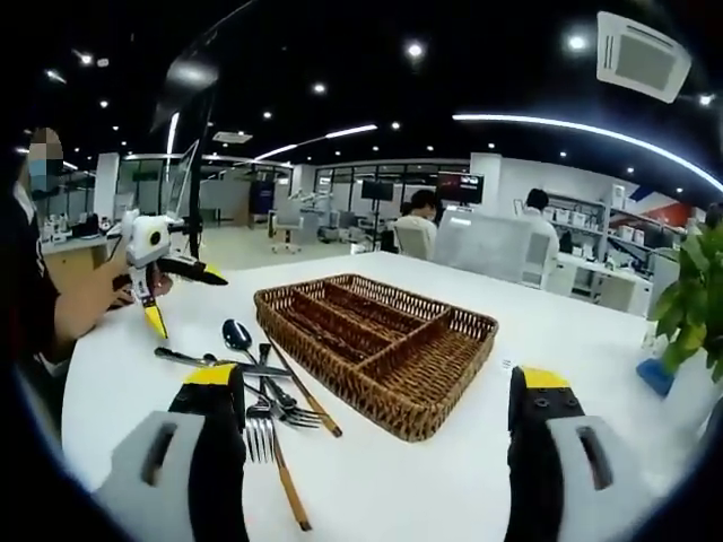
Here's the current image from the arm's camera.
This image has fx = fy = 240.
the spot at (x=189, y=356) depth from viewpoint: 241 mm
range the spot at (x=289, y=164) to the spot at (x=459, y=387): 6243 mm
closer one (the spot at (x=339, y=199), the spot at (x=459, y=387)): The spot at (x=459, y=387)
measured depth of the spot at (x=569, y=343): 373 mm
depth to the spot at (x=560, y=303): 633 mm
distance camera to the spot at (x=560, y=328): 453 mm
